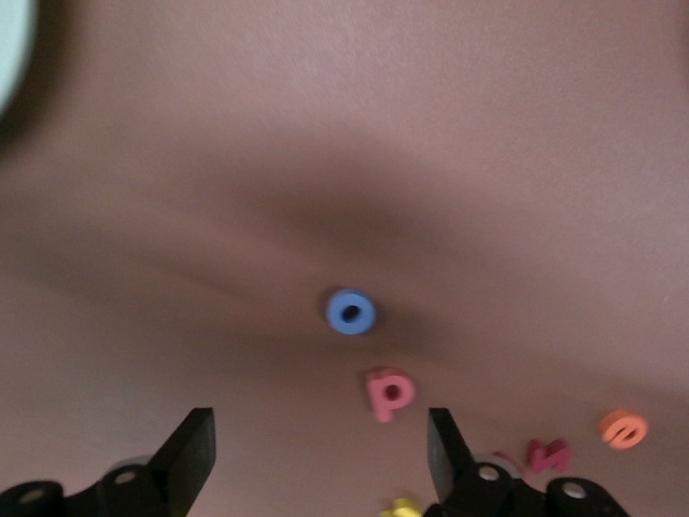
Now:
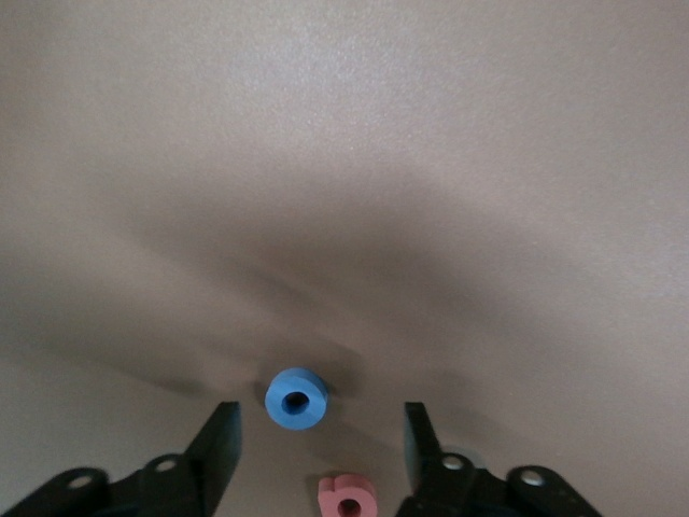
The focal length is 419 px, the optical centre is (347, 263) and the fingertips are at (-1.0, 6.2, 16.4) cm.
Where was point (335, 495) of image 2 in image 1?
[381, 382]
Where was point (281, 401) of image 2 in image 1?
[339, 312]
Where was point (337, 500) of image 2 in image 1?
[383, 385]
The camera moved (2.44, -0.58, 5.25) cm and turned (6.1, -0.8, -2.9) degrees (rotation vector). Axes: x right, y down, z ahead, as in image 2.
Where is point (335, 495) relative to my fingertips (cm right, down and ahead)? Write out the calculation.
Same point in image 1: (381, 382)
Lens distortion: small
With the camera's turn undone = (381, 382) rotated by (-6.1, 0.8, 2.9) degrees = (381, 434)
Parallax in y = 434 - 495 = -61 px
Pixels from centre = 434 - 263 = 171 px
Depth = (focal length * move down - pixels from centre * move ahead) / parallax = (419 * (-0.58) - 171 * 5.25) / (-61) = (-243.02 - 897.75) / (-61) = -1140.77 / (-61) = 18.7 cm
Right of the camera: about -0.6 cm
Down from the camera: about 10.5 cm
From the fingertips = (right, down, depth) - fingertips = (-0.6, 10.5, 18.7) - (-1.0, 6.2, 16.4) = (0.4, 4.3, 2.3) cm
Between the fingers? no
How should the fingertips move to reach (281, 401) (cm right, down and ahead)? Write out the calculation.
Same point in image 1: (339, 312)
Lens distortion: small
With the camera's turn undone = (339, 312) rotated by (-6.1, 0.8, 2.9) degrees = (341, 358)
Parallax in x = 341 - 281 = 60 px
Pixels from centre = 341 - 347 = -6 px
Depth = (focal length * move right - pixels from centre * move ahead) / parallax = (419 * 2.44 - (-6) * 5.25) / 60 = (1022.36 - (-31.5)) / 60 = 1053.86 / 60 = 17.6 cm
Right of the camera = (x - centre x) * depth / focal length = (281 - 347) * 17.6 / 419 = -2.8 cm
Down from the camera = (y - centre y) * depth / focal length = (401 - 263) * 17.6 / 419 = 5.8 cm
From the fingertips = (right, down, depth) - fingertips = (-2.8, 5.8, 17.6) - (-1.0, 6.2, 16.4) = (-1.8, -0.4, 1.2) cm
Between the fingers? maybe
